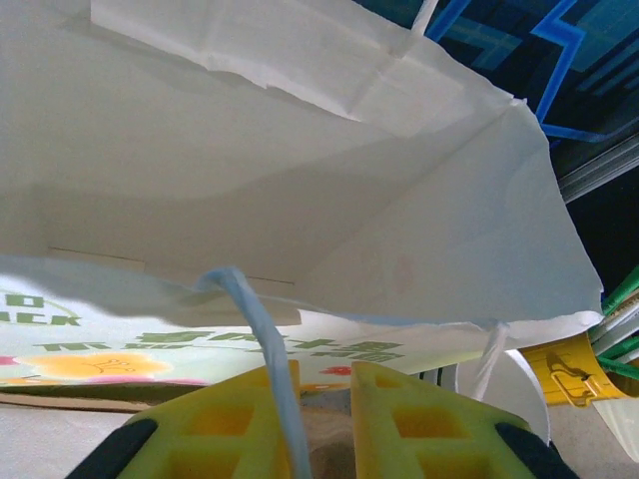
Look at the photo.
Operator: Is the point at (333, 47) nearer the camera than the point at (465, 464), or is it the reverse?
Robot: The point at (465, 464)
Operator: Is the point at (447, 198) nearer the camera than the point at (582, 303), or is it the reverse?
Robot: The point at (582, 303)
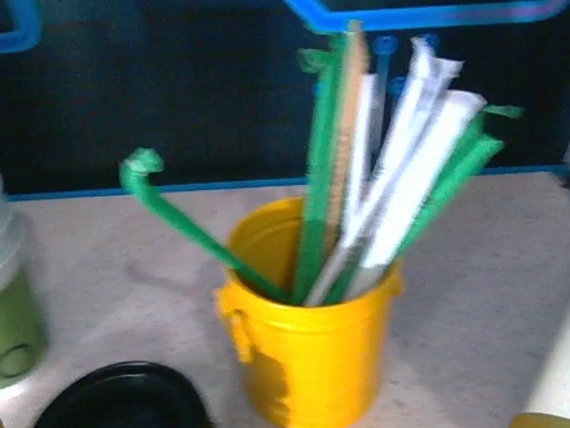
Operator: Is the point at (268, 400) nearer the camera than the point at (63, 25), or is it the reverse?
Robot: The point at (268, 400)
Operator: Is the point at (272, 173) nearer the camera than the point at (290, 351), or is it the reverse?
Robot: The point at (290, 351)
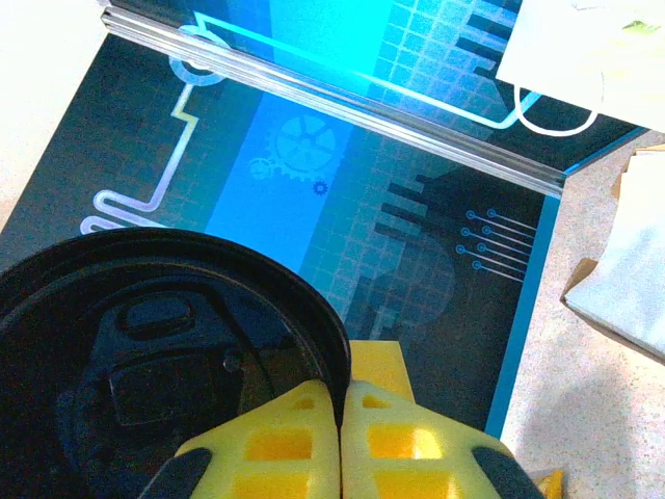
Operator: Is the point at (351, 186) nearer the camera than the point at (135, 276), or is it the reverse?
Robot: The point at (135, 276)
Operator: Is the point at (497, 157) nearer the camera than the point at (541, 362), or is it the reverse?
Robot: The point at (541, 362)
